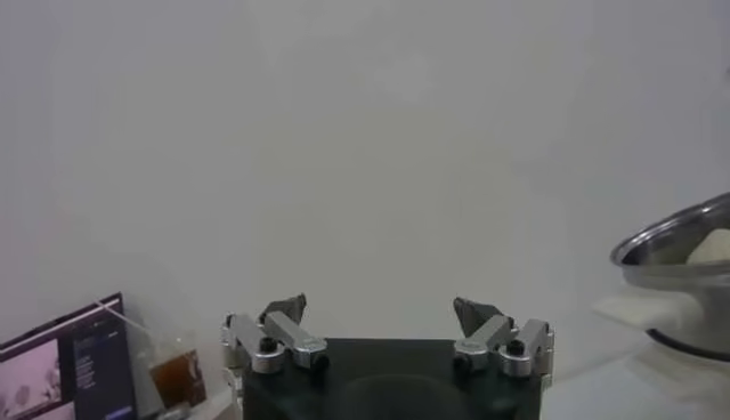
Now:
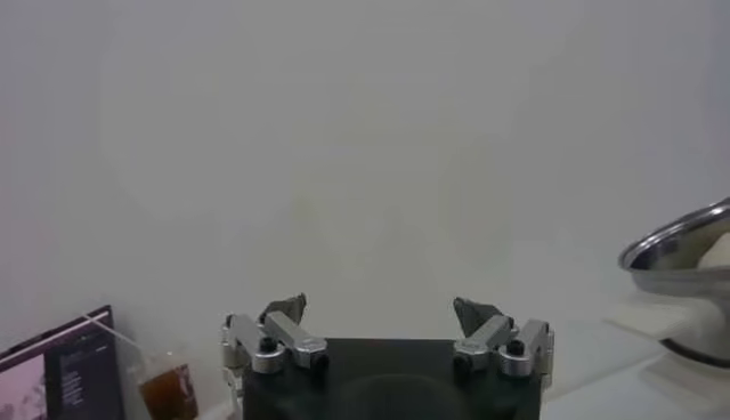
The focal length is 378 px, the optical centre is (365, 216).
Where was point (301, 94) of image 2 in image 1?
[307, 88]
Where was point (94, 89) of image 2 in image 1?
[102, 81]
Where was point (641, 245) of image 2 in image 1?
[633, 241]
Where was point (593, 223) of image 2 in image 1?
[590, 217]
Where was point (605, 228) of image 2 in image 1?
[601, 223]
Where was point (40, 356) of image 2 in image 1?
[54, 341]
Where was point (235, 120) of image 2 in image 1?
[242, 113]
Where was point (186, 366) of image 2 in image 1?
[195, 352]
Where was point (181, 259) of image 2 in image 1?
[189, 249]
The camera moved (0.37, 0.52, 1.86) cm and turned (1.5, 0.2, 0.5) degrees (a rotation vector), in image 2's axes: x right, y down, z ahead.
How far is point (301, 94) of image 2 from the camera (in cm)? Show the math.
Same point in image 1: (307, 88)
Lens distortion: small
Without the rotation = (307, 88) rotated by (-1.5, -0.2, -0.5) degrees = (305, 99)
Parallax in y = 99 - 94 = 5 px, too small to triangulate
Depth by eye ≈ 68.9 cm
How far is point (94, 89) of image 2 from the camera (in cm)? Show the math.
Same point in image 1: (102, 81)
Lens distortion: small
Without the rotation = (102, 81) rotated by (-1.5, -0.2, -0.5) degrees = (101, 94)
Parallax in x = 101 - 94 = 7 px, too small to triangulate
Depth by eye ≈ 74.2 cm
